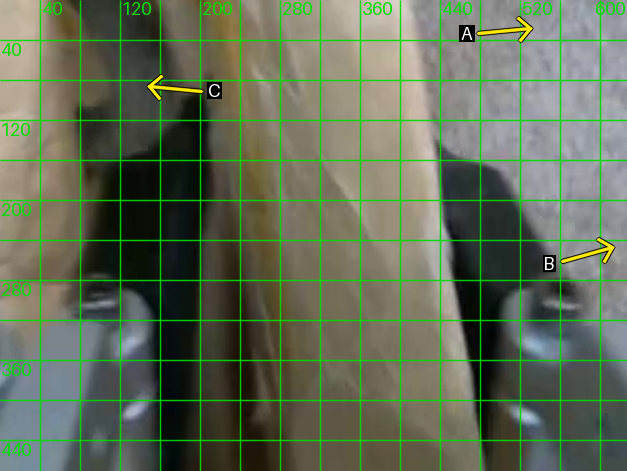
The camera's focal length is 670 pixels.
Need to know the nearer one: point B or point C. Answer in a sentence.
Point C is nearer.

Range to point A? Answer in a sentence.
That's 0.157 meters.

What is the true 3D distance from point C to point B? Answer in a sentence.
It comes to 0.106 meters.

